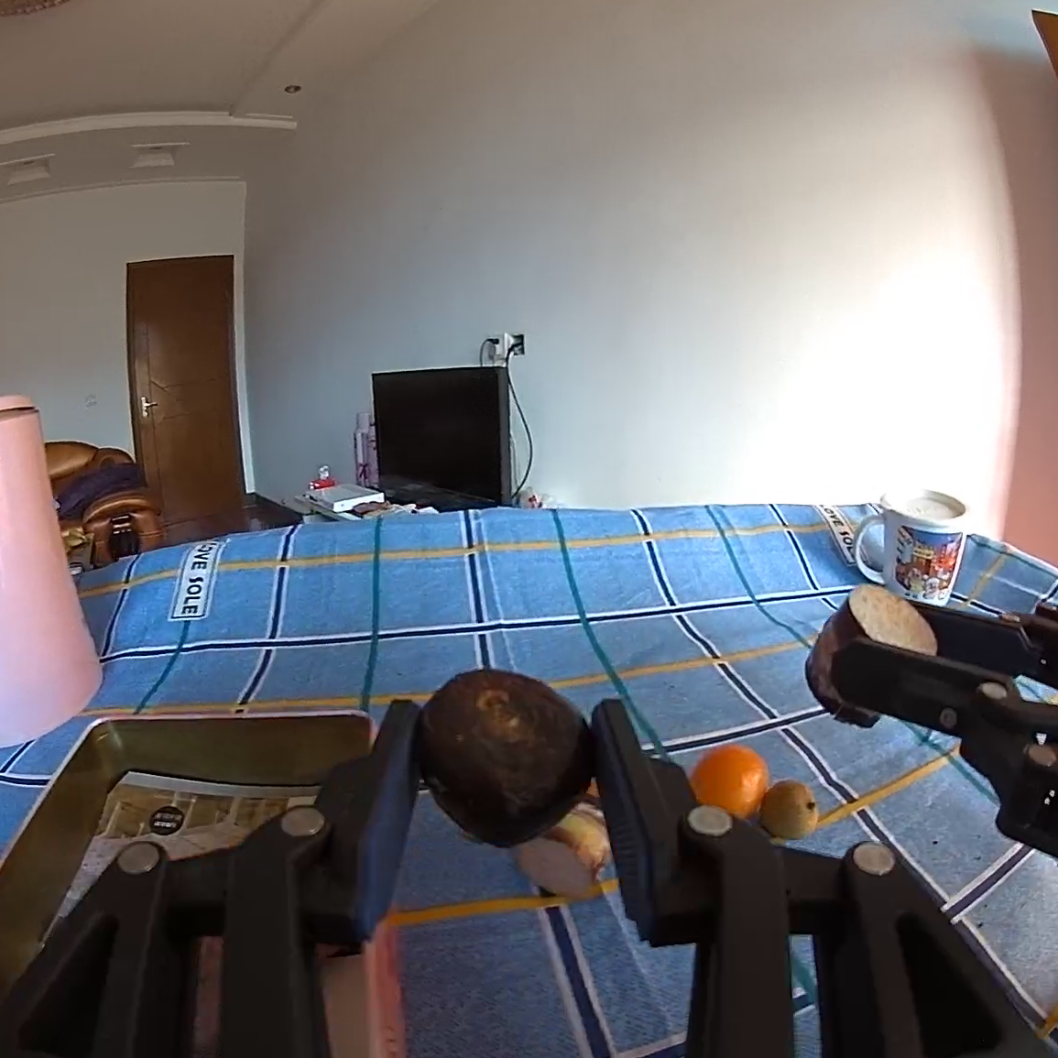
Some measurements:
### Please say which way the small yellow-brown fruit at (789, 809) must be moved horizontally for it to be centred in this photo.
left

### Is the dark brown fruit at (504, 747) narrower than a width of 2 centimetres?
no

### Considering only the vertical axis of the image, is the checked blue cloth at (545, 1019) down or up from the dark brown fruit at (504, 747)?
down

